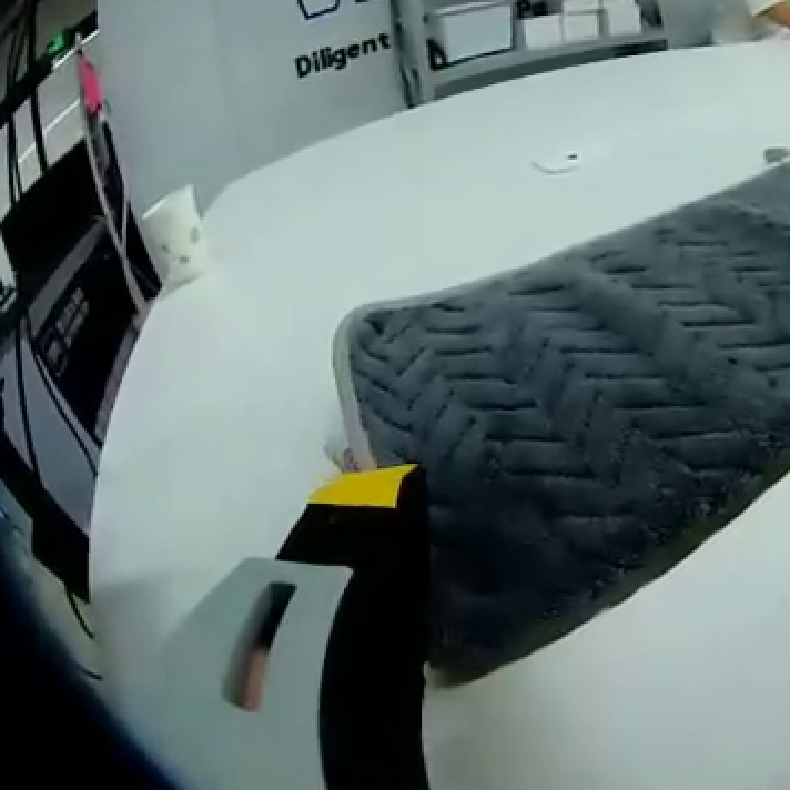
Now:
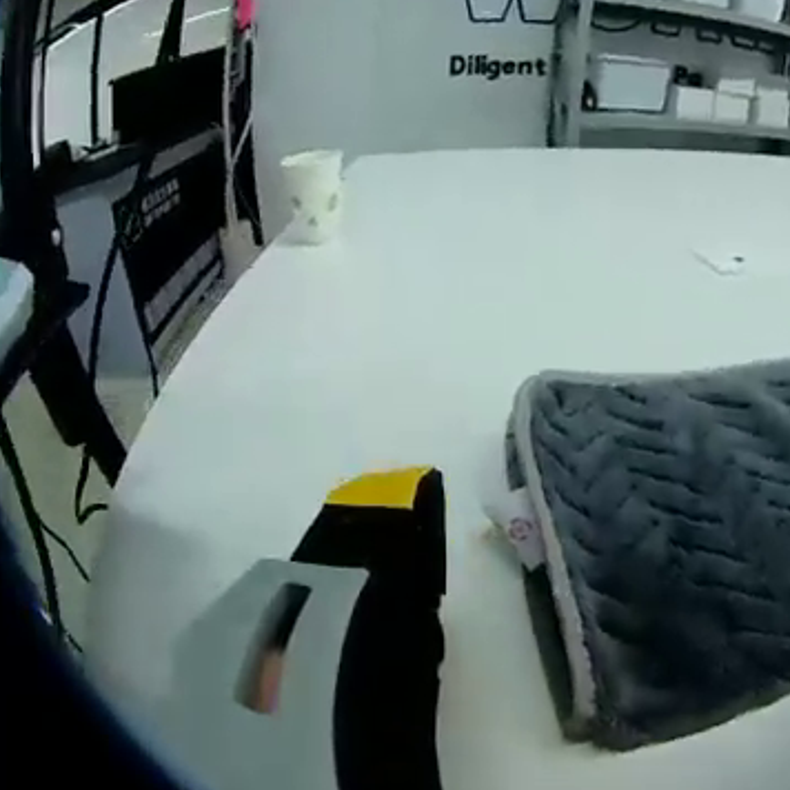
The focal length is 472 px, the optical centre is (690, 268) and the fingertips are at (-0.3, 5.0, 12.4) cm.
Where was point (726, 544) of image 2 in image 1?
[542, 428]
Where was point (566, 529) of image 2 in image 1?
[386, 447]
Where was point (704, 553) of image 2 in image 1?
[520, 442]
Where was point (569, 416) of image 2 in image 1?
[388, 342]
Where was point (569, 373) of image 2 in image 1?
[388, 303]
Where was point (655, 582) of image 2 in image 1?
[475, 482]
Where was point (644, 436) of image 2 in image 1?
[461, 341]
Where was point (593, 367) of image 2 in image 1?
[416, 292]
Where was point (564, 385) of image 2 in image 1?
[382, 314]
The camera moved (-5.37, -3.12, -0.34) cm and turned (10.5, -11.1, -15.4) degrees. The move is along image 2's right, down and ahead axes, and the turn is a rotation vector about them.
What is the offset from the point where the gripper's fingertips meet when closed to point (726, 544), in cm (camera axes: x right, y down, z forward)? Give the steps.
Match in image 1: (542, 428)
Lens distortion: too large to triangulate
Estimated depth ≈ 15.5 cm
Right of the camera ≈ 1.4 cm
Down from the camera ≈ 10.4 cm
From the fingertips = (right, down, depth) - fingertips = (1.4, 10.4, 15.5) - (-0.3, 5.0, 12.4) = (1.7, 5.4, 3.1) cm
If I closed now, would that point be between the fingertips? no
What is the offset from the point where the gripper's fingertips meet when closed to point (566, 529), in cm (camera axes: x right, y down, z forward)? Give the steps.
Match in image 1: (386, 447)
Lens distortion: too large to triangulate
Estimated depth ≈ 14.6 cm
Right of the camera ≈ -4.4 cm
Down from the camera ≈ 9.3 cm
From the fingertips = (right, down, depth) - fingertips = (-4.4, 9.3, 14.6) - (-0.3, 5.0, 12.4) = (-4.1, 4.3, 2.2) cm
If I closed now, would that point be between the fingertips? no
